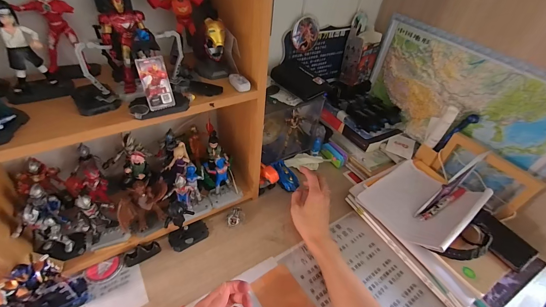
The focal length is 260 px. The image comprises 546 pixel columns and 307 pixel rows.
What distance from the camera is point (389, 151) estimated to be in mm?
645

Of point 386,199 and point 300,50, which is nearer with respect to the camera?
point 386,199

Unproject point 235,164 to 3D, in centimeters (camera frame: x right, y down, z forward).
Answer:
(-8.1, 2.4, 56.6)

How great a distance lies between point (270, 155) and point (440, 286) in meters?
0.412

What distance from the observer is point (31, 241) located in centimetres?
41.6

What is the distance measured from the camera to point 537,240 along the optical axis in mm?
526

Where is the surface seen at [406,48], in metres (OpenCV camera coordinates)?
(0.319, -0.252, 0.629)

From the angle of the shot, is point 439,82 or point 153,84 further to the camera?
point 439,82

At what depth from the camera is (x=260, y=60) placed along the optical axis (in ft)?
1.173

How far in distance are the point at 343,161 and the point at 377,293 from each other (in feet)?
0.955

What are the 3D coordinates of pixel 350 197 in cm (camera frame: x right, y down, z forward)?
(16.4, 9.3, 55.6)

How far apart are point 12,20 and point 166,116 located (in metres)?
0.183

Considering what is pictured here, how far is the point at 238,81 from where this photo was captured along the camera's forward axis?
1.230 feet

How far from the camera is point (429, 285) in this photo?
0.446 metres

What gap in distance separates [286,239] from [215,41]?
14.25 inches

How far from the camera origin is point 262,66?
1.183ft

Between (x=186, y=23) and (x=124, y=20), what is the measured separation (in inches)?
4.54

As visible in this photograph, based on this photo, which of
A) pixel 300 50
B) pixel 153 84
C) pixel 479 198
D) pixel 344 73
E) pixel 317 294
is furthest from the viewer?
pixel 344 73

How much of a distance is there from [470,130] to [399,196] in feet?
0.732

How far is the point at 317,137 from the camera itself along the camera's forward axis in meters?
0.654

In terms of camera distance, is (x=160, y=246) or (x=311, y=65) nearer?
(x=160, y=246)

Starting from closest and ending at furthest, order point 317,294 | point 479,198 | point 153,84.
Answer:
point 153,84, point 317,294, point 479,198

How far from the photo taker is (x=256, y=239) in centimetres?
49.4
